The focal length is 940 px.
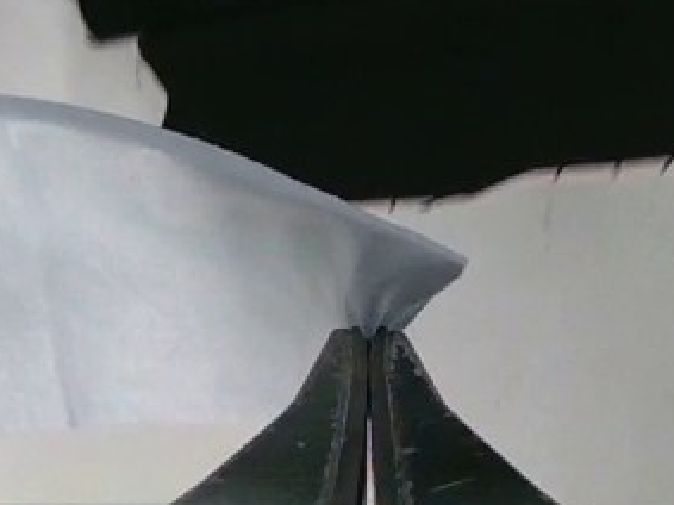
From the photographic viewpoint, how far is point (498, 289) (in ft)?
0.848

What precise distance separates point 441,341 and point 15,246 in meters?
0.135

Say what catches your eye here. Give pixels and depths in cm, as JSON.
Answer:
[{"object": "cloth", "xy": [46, 258], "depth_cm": 17.5}]

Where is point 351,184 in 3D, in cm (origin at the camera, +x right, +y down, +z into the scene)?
(0.4, -1.9, 25.6)

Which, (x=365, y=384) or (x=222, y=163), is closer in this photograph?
(x=365, y=384)

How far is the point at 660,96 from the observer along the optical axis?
21.3cm

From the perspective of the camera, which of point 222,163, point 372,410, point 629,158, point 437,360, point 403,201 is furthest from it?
point 437,360

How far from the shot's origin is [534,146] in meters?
0.227

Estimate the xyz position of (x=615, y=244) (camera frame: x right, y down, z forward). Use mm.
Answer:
(73, -2, 240)

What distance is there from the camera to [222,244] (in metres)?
0.158

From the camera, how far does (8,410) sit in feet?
0.632

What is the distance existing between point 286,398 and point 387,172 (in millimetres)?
94

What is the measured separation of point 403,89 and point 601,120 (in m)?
0.051

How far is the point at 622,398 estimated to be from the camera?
0.828 feet

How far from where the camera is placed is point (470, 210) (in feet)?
0.834

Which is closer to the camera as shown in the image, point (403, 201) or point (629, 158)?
point (629, 158)

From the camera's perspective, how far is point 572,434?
10.33 inches

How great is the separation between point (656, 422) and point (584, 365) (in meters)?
0.024
